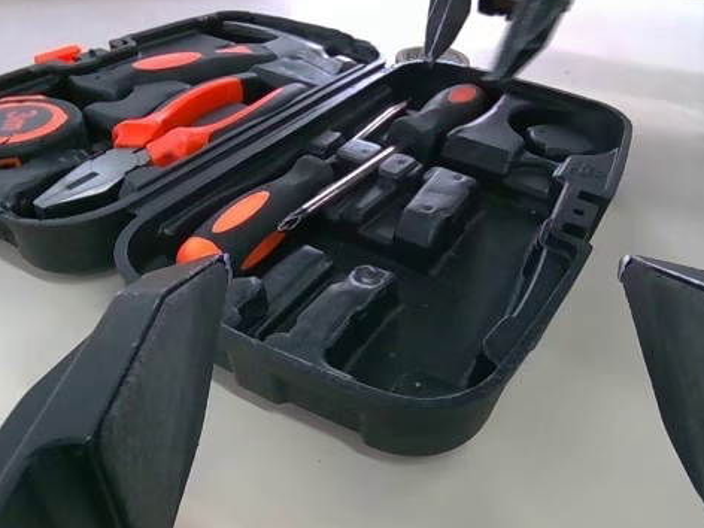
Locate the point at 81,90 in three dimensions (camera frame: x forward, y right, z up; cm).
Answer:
(30.2, -13.9, 8.9)

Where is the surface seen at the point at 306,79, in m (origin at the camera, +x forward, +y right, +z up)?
(0.333, -0.026, 0.105)

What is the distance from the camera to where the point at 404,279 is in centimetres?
22.5

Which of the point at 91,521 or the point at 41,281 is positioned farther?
the point at 41,281

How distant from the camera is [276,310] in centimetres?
19.8

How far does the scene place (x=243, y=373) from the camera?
6.89 inches

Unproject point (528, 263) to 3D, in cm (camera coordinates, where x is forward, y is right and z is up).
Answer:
(22.1, 6.7, 0.0)

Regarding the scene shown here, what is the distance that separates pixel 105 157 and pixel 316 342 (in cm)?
14.1

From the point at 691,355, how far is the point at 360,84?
10.52 inches

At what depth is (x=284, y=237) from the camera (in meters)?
0.233

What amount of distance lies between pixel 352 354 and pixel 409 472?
41 millimetres

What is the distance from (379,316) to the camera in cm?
20.1

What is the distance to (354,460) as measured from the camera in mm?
171

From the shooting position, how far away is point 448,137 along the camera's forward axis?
0.934 feet

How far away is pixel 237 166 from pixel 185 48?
0.517ft

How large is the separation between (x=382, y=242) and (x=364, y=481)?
3.81 inches

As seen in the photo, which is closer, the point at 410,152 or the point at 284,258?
the point at 284,258

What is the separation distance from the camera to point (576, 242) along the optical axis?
0.209 meters

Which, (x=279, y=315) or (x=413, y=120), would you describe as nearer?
(x=279, y=315)

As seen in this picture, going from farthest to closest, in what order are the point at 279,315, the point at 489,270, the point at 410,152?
the point at 410,152, the point at 489,270, the point at 279,315

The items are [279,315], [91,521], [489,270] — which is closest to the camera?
[91,521]

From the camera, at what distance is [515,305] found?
0.683ft

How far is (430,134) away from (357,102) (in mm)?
54
